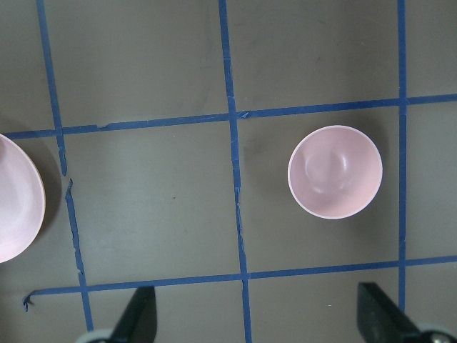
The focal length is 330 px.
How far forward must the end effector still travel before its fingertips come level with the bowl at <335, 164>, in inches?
12.3in.

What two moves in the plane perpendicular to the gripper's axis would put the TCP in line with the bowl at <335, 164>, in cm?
Right by 13.4cm; up by 3.7cm.

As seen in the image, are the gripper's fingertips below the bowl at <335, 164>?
Yes.

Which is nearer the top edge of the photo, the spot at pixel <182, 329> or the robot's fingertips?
The robot's fingertips.

